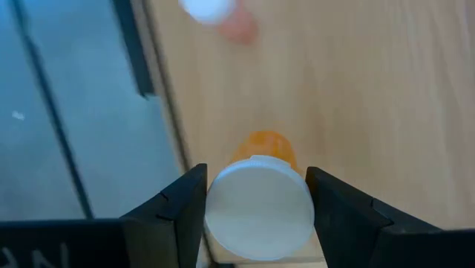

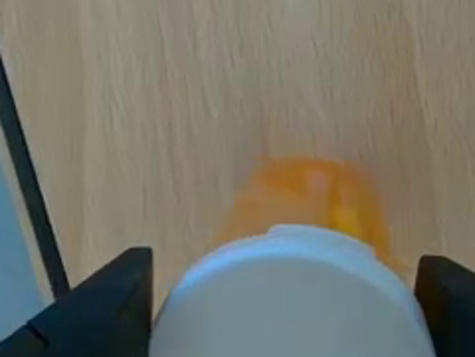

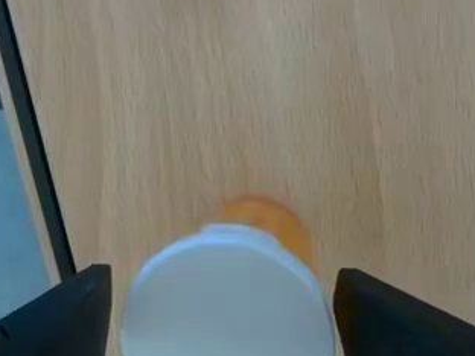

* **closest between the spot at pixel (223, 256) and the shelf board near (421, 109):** spot at pixel (223, 256)
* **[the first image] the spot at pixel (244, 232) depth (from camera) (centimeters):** 9.8
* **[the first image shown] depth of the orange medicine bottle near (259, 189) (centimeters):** 9.4
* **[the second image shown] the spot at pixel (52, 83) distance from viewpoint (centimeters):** 17.5
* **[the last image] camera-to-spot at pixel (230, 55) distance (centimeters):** 15.6
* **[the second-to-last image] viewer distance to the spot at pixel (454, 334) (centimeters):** 8.6
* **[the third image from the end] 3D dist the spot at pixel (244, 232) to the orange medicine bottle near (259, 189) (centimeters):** 2.0
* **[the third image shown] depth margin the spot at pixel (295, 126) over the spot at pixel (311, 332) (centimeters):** 5.9
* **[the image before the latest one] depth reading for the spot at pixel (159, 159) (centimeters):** 17.4
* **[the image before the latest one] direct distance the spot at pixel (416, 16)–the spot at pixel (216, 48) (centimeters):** 5.0
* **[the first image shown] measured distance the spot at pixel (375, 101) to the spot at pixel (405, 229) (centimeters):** 12.5
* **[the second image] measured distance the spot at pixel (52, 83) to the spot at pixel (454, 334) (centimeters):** 12.8
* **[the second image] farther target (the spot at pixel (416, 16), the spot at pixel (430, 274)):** spot at pixel (416, 16)
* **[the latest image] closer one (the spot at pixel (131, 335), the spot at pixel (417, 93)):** spot at pixel (131, 335)
